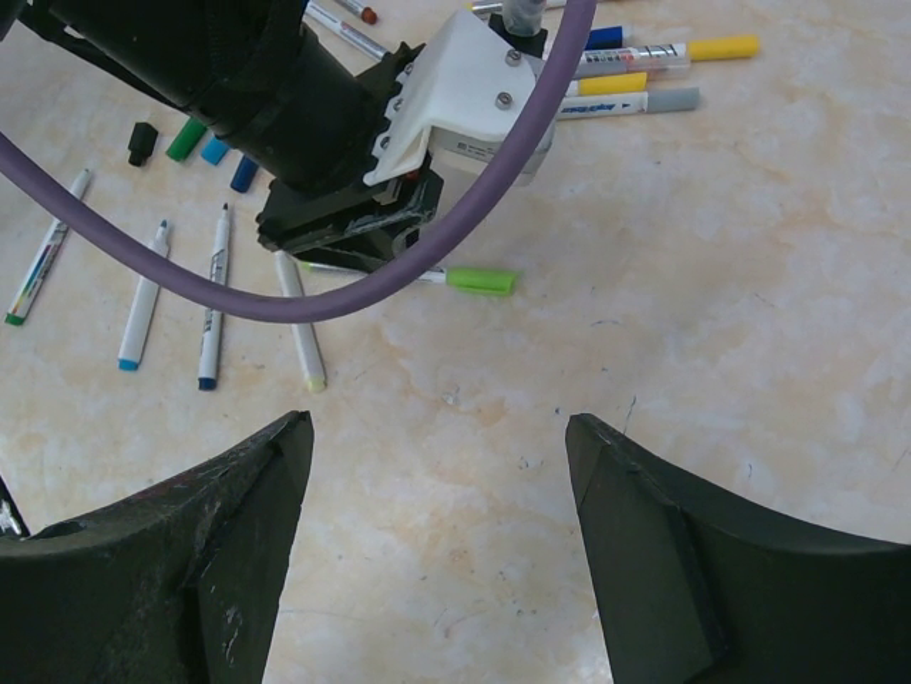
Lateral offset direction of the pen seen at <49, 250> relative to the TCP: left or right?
left
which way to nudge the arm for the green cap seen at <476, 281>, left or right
right
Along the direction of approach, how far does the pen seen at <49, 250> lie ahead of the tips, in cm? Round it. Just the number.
24
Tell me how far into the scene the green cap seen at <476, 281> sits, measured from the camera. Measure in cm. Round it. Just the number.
34
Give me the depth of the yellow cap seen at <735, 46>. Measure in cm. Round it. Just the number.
34
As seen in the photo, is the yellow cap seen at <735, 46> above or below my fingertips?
above
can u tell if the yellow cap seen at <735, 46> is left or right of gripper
right
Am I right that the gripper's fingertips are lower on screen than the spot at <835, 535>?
no
